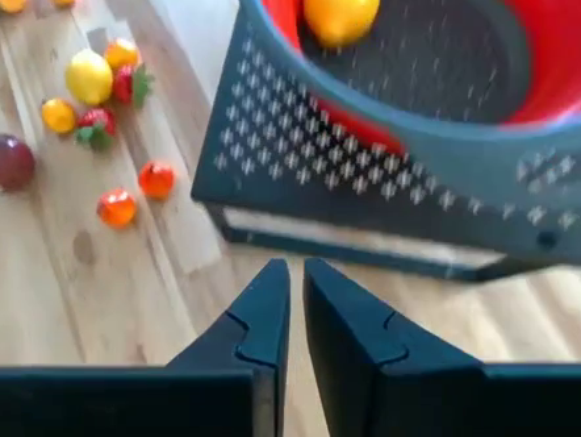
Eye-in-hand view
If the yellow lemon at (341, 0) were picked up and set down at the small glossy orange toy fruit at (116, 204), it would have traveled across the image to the left.
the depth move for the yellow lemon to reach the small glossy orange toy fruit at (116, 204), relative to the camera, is farther
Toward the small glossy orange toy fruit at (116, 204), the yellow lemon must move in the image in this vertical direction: down.
